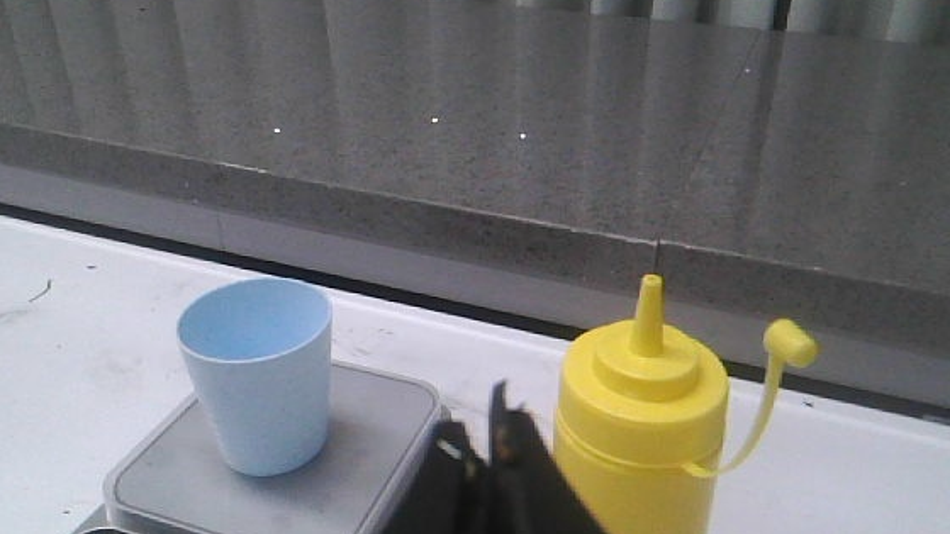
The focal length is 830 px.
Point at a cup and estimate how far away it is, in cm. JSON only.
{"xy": [255, 336], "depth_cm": 43.4}
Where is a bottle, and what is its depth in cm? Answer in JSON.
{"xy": [642, 392], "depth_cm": 29.1}
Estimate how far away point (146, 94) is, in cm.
79.8
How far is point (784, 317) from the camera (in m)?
0.528
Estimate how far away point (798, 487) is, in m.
0.480
